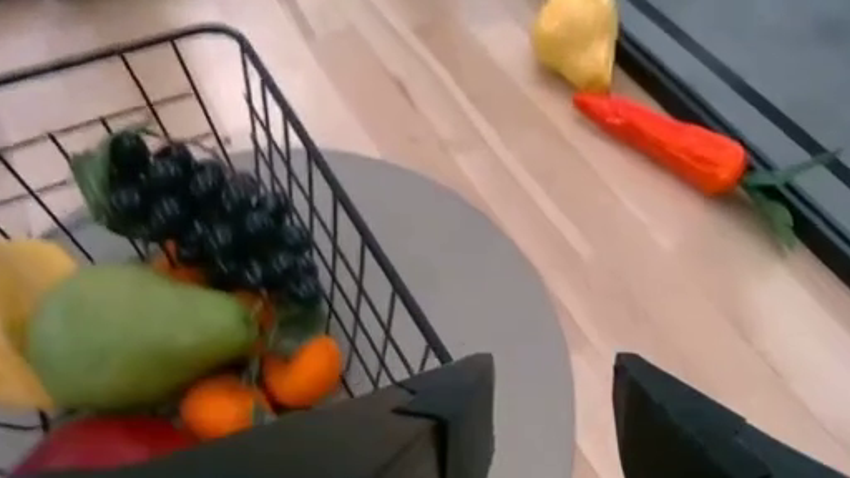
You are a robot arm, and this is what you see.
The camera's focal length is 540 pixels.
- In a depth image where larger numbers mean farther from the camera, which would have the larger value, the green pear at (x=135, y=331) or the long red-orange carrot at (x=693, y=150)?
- The long red-orange carrot.
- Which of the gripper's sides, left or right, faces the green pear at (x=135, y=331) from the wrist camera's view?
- Left.
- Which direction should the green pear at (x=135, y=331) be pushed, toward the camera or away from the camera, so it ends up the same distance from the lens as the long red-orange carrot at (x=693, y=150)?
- Away from the camera.
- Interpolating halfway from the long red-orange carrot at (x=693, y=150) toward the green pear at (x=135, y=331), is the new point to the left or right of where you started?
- Left.
